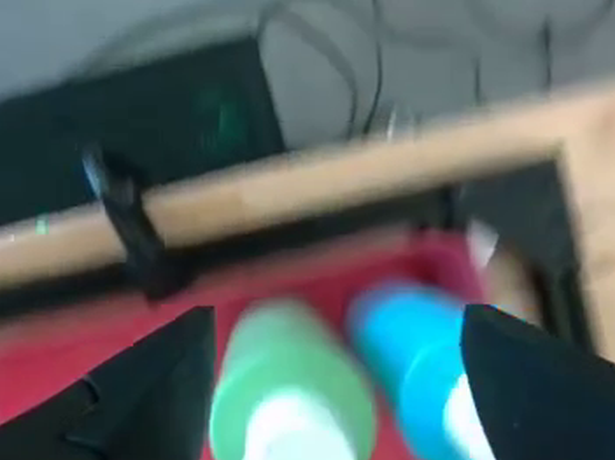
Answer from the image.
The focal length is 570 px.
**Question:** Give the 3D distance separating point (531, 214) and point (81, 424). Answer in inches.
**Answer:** roughly 10.5in

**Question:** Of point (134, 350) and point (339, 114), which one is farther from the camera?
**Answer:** point (339, 114)

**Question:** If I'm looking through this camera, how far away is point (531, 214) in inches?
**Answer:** roughly 11.4in

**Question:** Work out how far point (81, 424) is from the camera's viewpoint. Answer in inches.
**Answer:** roughly 2.5in

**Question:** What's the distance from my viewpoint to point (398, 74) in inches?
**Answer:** roughly 44.0in

